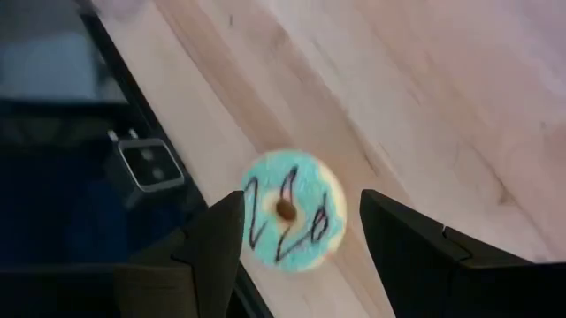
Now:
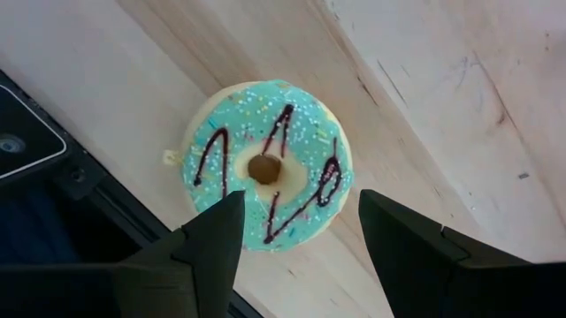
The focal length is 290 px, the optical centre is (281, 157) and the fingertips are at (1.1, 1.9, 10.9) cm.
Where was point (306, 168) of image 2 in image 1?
[304, 211]
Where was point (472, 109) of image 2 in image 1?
[470, 186]
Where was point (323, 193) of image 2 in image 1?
[315, 232]
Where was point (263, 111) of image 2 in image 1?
[279, 169]
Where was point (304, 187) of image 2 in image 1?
[303, 225]
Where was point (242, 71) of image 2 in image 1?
[283, 141]
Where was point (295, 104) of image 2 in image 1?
[299, 167]
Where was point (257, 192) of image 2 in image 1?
[276, 224]
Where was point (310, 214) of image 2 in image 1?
[306, 246]
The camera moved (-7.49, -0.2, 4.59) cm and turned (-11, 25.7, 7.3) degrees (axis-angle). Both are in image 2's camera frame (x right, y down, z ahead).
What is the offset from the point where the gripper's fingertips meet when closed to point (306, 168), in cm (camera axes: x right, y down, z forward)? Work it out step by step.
Same point in image 1: (304, 211)
Lens distortion: small
Corrected for the turn = (304, 211) rotated by (11, -25.7, -7.3) degrees = (173, 161)
Parallax in x = 173 − 306 = -133 px
Pixels from centre = 173 − 281 = -108 px
Depth = (focal length × move right − pixels from centre × move ahead) ÷ parallax = (290 × (-7.49) − (-108) × 4.59) ÷ (-133) = (-2172.1 − (-495.72)) ÷ (-133) = -1676.38 ÷ (-133) = 12.6 cm
Right of the camera = (x − centre x) × depth ÷ focal length = (306 − 281) × 12.6 ÷ 290 = 1.1 cm
Down from the camera = (y − centre y) × depth ÷ focal length = (168 − 157) × 12.6 ÷ 290 = 0.5 cm
Offset = (right, down, depth) − fingertips = (1.1, 0.5, 12.6) − (1.1, 1.9, 10.9) = (0.0, -1.4, 1.7) cm
Between the fingers? no
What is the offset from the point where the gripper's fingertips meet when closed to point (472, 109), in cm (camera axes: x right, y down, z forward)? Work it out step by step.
Same point in image 1: (470, 186)
Lens distortion: small
Corrected for the turn = (470, 186) rotated by (11, -25.7, -7.3) degrees = (318, 116)
Parallax in x = 318 − 472 = -154 px
Pixels from centre = 318 − 281 = 37 px
Depth = (focal length × move right − pixels from centre × move ahead) ÷ parallax = (290 × (-7.49) − 37 × 4.59) ÷ (-154) = (-2172.1 − 169.83) ÷ (-154) = -2341.93 ÷ (-154) = 15.2 cm
Right of the camera ≈ 10.2 cm
Down from the camera ≈ -2.5 cm
Offset = (right, down, depth) − fingertips = (10.2, -2.5, 15.2) − (1.1, 1.9, 10.9) = (9.1, -4.4, 4.3) cm
Between the fingers? no
